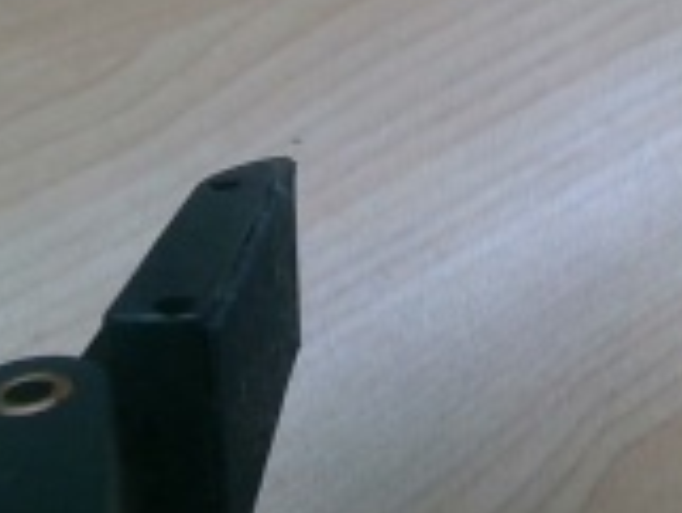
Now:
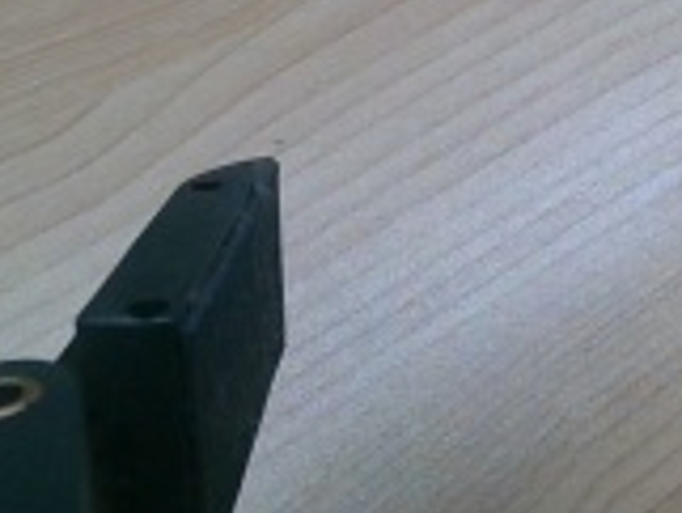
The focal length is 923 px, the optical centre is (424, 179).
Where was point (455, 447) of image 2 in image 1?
[462, 374]
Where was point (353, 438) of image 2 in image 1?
[368, 363]
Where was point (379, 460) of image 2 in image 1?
[390, 383]
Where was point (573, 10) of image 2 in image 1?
out of view
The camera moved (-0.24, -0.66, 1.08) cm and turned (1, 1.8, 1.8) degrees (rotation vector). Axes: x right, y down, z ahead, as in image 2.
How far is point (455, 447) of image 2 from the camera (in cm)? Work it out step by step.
Same point in image 1: (462, 374)
Lens distortion: small
Without the rotation = (462, 374) rotated by (-1, -1.8, -1.8) degrees = (439, 390)
Parallax in y = 390 - 447 = -57 px
Pixels from centre = 390 - 179 = 211 px
Depth = (focal length * move down - pixels from centre * move ahead) / parallax = (923 * (-0.66) - 211 * 1.08) / (-57) = (-609.18 - 227.88) / (-57) = -837.06 / (-57) = 14.7 cm
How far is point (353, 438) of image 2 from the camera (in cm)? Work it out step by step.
Same point in image 1: (368, 363)
Lens distortion: small
Without the rotation = (368, 363) rotated by (-1, -1.8, -1.8) degrees = (345, 382)
Parallax in y = 382 - 438 = -56 px
Pixels from centre = 382 - 179 = 203 px
Depth = (focal length * move down - pixels from centre * move ahead) / parallax = (923 * (-0.66) - 203 * 1.08) / (-56) = (-609.18 - 219.24) / (-56) = -828.42 / (-56) = 14.8 cm
